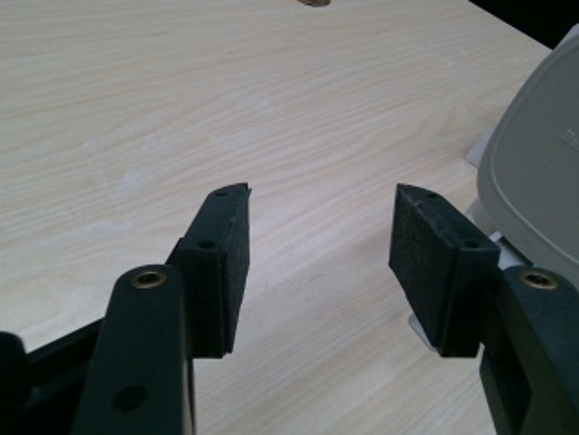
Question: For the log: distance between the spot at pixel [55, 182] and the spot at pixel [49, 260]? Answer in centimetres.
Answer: 6.2

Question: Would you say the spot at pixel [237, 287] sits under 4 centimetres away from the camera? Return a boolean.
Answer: false

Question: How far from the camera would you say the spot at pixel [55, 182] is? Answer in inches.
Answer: 10.2

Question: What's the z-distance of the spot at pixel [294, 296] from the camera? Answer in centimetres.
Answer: 23.3

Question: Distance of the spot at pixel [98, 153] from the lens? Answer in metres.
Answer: 0.281

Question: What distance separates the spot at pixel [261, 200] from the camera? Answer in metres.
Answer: 0.276

